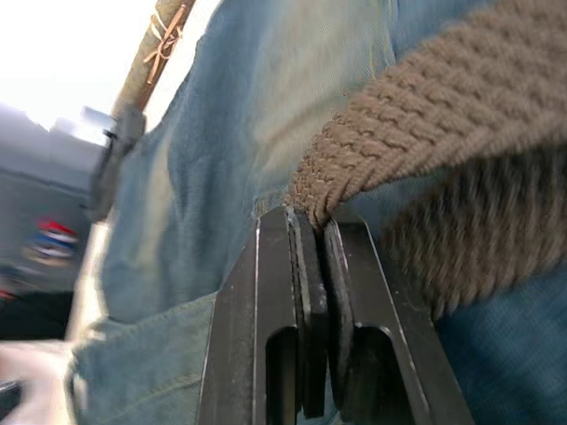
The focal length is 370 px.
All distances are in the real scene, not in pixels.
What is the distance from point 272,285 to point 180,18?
0.65 metres

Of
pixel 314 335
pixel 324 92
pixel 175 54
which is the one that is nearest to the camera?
pixel 314 335

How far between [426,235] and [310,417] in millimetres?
44

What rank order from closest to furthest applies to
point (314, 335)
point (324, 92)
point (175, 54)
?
point (314, 335)
point (324, 92)
point (175, 54)

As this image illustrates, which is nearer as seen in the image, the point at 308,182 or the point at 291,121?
the point at 308,182

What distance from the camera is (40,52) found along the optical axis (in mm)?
685

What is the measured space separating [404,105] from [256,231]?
37mm

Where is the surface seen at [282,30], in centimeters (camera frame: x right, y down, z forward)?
(-0.1, -10.9, 21.7)

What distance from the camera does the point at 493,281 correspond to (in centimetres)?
6.9

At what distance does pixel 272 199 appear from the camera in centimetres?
17.1

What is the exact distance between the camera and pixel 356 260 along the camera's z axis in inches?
2.57

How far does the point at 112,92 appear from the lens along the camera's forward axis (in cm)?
75.4

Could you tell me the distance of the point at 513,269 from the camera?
0.221 ft

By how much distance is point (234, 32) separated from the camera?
10.37 inches

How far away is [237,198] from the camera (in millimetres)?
197

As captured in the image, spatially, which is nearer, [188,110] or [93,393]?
[93,393]

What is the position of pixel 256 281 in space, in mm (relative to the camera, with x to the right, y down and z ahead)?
(-5, 12, 63)

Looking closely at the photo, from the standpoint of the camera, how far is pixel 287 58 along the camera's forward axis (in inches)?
8.00

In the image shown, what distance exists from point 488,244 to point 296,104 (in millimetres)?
131

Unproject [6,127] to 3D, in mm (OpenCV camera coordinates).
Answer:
(-635, -196, 839)

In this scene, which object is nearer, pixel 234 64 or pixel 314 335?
pixel 314 335
